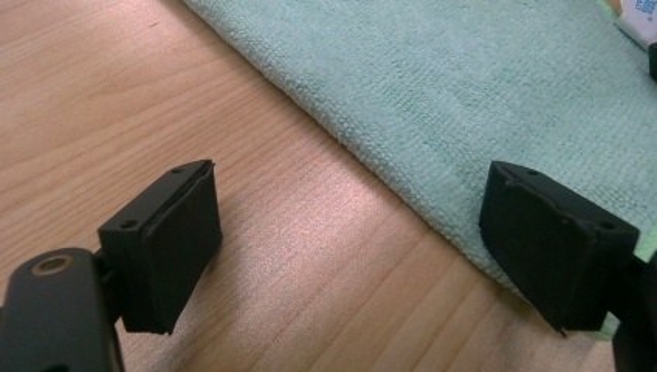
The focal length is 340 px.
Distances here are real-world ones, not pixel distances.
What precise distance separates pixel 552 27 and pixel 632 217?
7.5 centimetres

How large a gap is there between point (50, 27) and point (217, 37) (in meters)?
0.068

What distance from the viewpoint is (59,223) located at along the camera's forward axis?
0.101 meters

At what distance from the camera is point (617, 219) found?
0.199 feet

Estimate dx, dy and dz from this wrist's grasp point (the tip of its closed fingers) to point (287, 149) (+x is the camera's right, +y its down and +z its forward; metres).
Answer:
(-0.019, -0.008, 0.007)

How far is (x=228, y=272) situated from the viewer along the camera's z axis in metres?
0.096

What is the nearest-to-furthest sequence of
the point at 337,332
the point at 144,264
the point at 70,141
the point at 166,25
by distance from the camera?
1. the point at 144,264
2. the point at 337,332
3. the point at 70,141
4. the point at 166,25

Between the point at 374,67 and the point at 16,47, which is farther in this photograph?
the point at 16,47

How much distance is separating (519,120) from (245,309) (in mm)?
98

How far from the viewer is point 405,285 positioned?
0.096 meters

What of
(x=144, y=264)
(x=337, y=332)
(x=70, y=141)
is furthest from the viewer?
(x=70, y=141)

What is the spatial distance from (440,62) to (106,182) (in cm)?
11.6

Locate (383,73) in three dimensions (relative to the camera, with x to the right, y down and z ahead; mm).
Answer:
(17, -36, 107)

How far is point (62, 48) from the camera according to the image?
13.1cm

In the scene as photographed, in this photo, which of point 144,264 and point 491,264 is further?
point 491,264

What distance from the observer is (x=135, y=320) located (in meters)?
0.064

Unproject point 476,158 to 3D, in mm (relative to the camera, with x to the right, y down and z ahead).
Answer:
(42, -8, 96)

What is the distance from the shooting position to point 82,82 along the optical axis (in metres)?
0.124

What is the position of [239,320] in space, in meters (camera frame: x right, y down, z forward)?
(-0.024, 0.036, 0.091)

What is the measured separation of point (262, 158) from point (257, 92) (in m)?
0.029

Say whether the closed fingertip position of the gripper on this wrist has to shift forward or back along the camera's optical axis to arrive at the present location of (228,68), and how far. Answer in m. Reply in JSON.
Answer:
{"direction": "forward", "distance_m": 0.021}

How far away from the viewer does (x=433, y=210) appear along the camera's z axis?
0.092m

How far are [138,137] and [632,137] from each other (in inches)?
6.22

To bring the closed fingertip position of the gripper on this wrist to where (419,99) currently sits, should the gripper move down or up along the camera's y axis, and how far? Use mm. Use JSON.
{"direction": "up", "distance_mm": 22}

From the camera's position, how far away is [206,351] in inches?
3.45

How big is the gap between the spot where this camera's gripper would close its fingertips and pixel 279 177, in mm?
21

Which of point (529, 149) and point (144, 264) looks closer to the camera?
point (144, 264)
